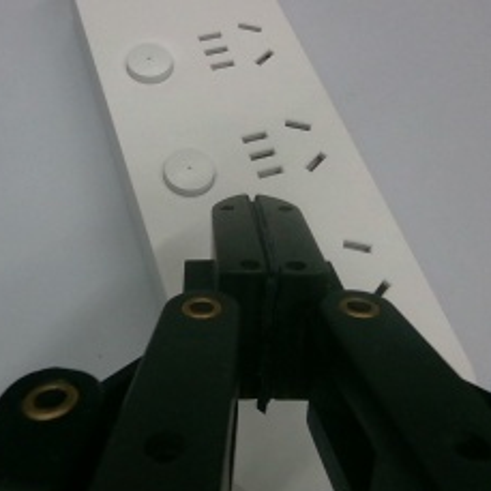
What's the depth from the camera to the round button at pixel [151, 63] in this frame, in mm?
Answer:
148 mm
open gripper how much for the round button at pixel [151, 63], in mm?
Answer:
14 mm
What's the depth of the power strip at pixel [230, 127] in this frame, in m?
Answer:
0.143 m
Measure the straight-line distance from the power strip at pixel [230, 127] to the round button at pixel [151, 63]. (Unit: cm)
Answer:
3.4 cm
